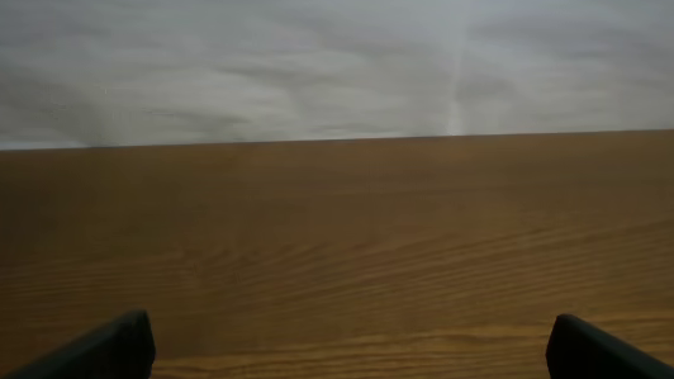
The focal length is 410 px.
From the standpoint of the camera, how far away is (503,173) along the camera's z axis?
21.84 inches

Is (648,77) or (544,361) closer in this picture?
(544,361)

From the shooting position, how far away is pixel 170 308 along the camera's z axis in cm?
33.9

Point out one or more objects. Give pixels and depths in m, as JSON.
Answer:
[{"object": "white wall", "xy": [355, 34], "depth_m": 0.577}]

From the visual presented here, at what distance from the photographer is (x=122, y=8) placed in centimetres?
52.6

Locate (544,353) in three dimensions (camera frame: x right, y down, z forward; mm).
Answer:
(154, 121, 300)

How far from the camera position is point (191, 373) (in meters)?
0.286

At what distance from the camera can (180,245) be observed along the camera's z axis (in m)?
0.412

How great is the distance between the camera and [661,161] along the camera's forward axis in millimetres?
594

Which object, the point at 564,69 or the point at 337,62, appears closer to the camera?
the point at 337,62

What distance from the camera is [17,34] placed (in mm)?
526

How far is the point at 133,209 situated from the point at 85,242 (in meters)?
0.065

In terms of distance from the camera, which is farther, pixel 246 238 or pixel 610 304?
pixel 246 238

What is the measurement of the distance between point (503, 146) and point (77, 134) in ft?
2.095

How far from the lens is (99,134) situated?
606 mm

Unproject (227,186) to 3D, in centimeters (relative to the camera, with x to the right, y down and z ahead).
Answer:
(-13.6, -0.3, 51.5)

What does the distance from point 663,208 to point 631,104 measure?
0.286 m

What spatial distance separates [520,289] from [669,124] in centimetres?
59.2
